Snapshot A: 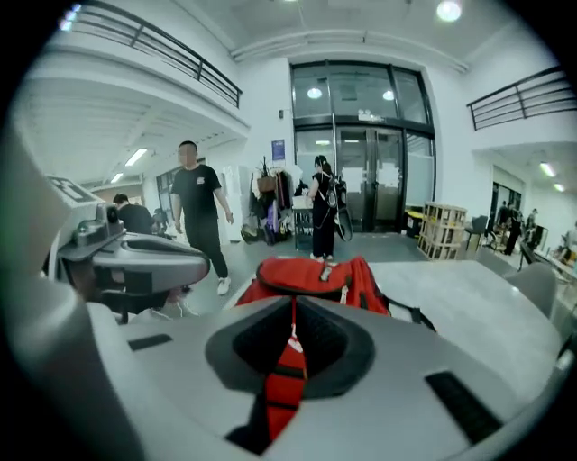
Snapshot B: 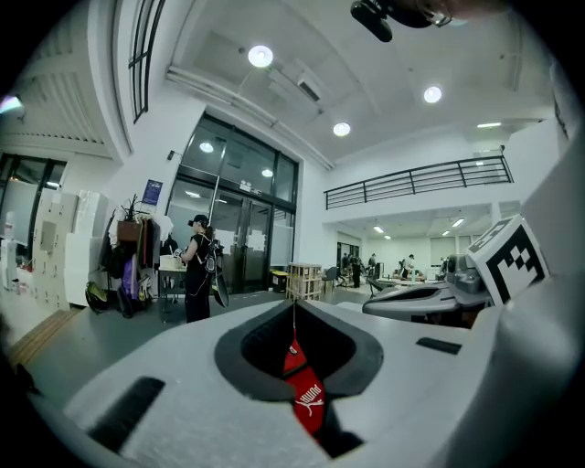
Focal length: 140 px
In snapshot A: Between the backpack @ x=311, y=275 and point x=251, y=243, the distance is 8.8 ft.
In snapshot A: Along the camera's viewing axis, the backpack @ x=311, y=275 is 0.9 ft out.
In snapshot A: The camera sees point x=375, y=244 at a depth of 8.1 ft.
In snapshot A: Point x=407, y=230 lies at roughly 9.0 ft from the camera.
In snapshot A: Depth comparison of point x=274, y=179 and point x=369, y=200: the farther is point x=369, y=200.
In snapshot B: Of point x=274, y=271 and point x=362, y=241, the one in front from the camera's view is point x=274, y=271.
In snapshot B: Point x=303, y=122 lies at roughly 12.5 ft from the camera.
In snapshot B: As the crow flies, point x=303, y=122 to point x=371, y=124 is 7.4 ft.
